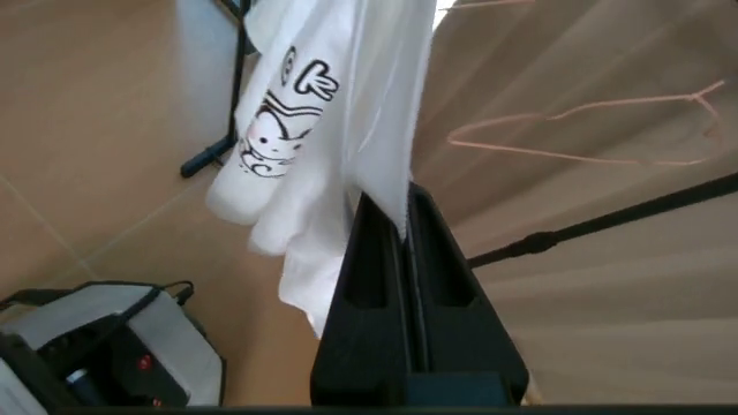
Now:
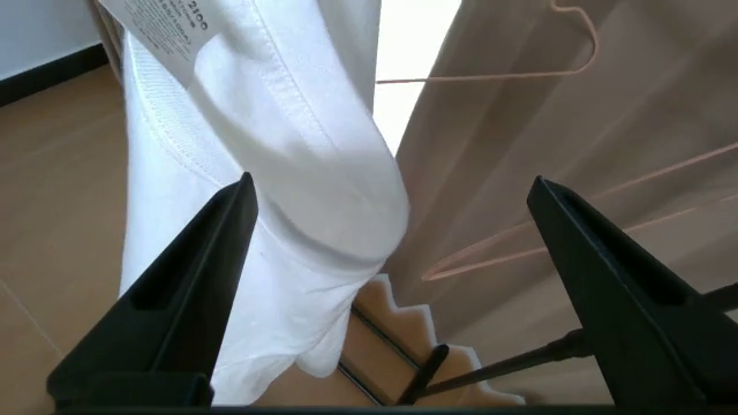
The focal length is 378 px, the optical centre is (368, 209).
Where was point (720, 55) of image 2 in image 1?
[686, 33]
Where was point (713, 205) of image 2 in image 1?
[649, 153]
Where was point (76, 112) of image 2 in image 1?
out of view
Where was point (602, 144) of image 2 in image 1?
[580, 93]
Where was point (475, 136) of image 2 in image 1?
[473, 70]
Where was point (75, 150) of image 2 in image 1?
[34, 20]
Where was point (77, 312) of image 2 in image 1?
[55, 195]
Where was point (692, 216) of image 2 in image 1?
[632, 160]
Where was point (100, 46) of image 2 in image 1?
out of view
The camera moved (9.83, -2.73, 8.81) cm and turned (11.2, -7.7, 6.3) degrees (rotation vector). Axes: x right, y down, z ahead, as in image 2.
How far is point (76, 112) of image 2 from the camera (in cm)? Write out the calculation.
Same point in image 1: out of view, so can't triangulate
Depth by eye ≈ 140.3 cm
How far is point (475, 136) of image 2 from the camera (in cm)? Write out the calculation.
Same point in image 1: (473, 70)
Lens distortion: small
Corrected for the turn = (473, 70) rotated by (-11.2, 7.7, -6.3) degrees = (511, 132)
Shift in x = 511 - 475 = 36 px
Pixels from centre = 511 - 368 = 143 px
Depth = (focal length · move right - pixels from centre · move ahead) / shift = (378 · 9.83 - 143 · 8.81) / 36 = (3715.74 - 1259.83) / 36 = 2455.91 / 36 = 68.2 cm
